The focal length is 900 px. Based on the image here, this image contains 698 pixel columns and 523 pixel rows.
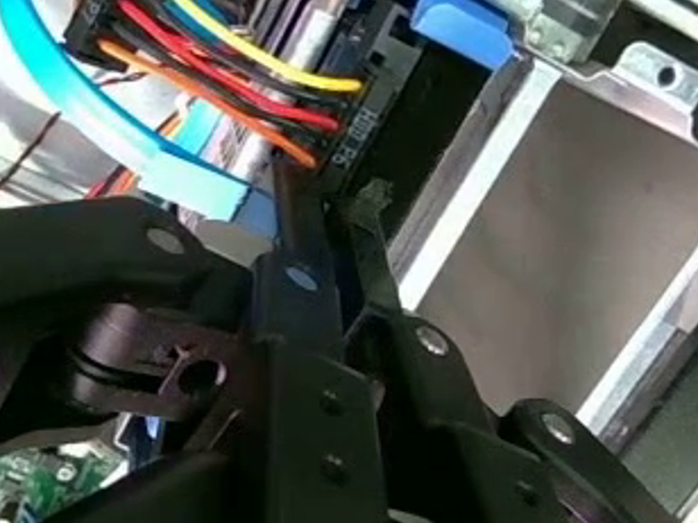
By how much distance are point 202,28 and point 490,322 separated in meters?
0.151

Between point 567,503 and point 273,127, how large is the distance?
0.080 metres

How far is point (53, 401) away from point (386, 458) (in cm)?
4.1

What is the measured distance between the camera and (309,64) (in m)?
0.163

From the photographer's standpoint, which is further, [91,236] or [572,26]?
[572,26]

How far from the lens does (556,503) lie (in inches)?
3.75

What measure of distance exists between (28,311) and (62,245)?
0.036 ft

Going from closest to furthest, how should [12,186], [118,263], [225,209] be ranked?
[118,263], [225,209], [12,186]

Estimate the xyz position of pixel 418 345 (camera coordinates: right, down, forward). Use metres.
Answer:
(0.009, 0.011, 0.122)

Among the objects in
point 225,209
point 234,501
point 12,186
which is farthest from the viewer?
point 12,186

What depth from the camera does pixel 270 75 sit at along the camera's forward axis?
0.503 ft

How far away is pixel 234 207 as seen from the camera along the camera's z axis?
159mm

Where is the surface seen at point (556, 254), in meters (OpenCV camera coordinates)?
(0.056, -0.002, 0.252)

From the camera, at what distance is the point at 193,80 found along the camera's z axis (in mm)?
153

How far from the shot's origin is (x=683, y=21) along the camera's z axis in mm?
150

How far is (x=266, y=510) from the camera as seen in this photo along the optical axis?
0.244 feet

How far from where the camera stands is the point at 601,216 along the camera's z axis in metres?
0.238

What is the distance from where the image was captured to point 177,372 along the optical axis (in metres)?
0.110

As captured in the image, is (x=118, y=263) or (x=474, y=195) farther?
(x=474, y=195)

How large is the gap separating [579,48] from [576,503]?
0.085 m

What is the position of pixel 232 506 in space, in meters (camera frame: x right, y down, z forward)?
(-0.011, 0.023, 0.081)

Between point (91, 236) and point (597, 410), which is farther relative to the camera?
point (597, 410)
